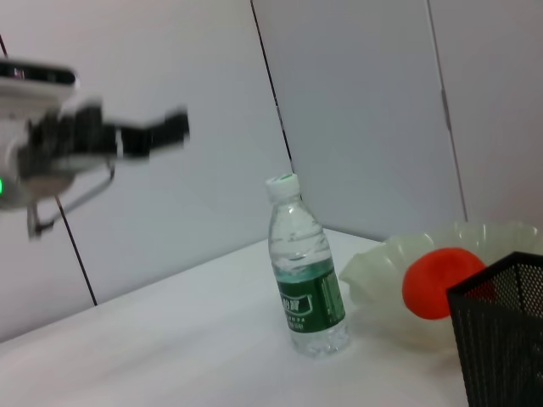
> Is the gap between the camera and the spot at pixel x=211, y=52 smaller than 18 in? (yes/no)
no
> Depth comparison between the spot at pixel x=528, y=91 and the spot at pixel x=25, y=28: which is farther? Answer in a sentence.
The spot at pixel x=25, y=28 sits farther back.
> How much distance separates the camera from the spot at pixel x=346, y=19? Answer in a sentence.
The camera is 27.3 in from the spot at pixel x=346, y=19.
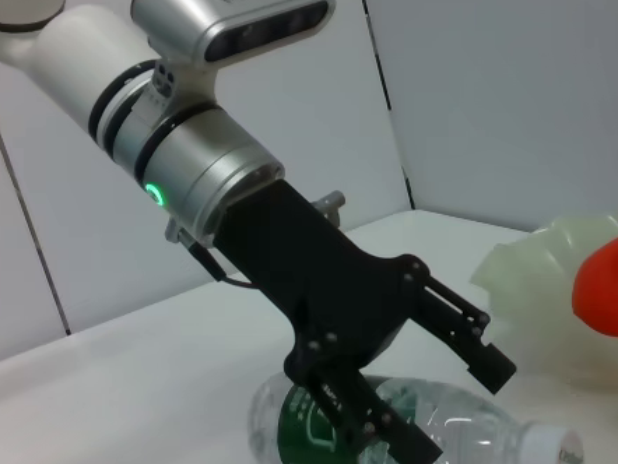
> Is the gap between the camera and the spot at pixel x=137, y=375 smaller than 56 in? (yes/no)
yes
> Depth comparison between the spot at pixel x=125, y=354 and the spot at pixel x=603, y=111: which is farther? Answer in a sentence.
The spot at pixel x=125, y=354 sits farther back.
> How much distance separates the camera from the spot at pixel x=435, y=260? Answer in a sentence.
The camera is 31.3 in from the spot at pixel x=435, y=260.
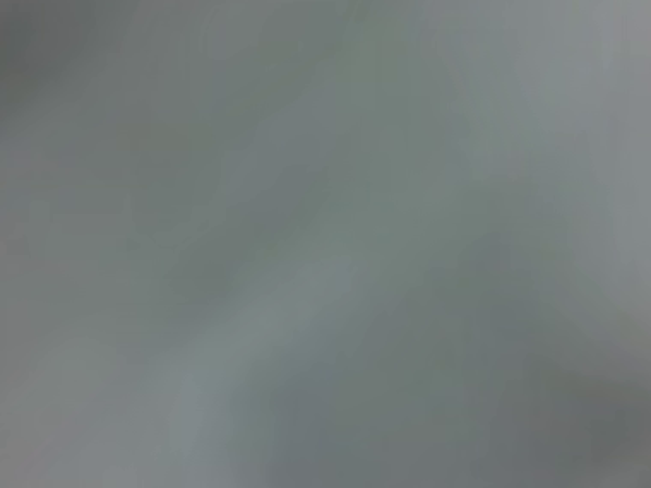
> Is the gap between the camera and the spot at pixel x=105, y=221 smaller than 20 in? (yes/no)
yes
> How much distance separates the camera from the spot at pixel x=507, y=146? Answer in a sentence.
The camera is 7.8 in from the spot at pixel x=507, y=146.
